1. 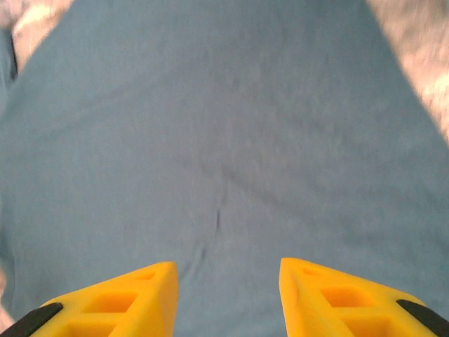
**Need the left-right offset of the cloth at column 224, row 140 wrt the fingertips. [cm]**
0.1 cm left

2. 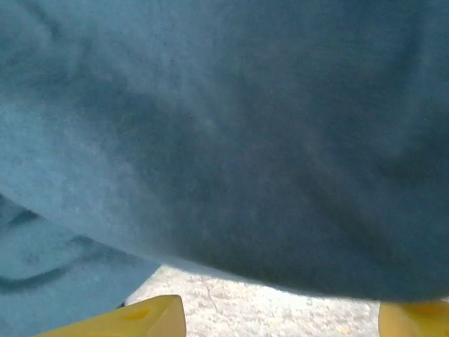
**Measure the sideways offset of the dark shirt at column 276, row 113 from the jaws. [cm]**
0.1 cm left

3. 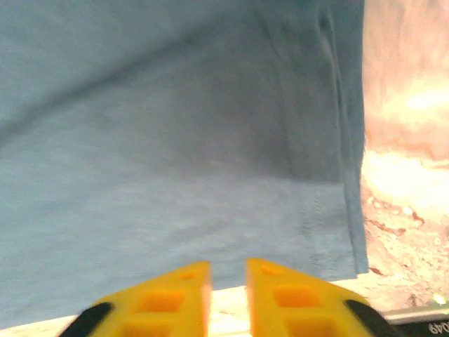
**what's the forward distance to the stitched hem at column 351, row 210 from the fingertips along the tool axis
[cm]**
4.1 cm

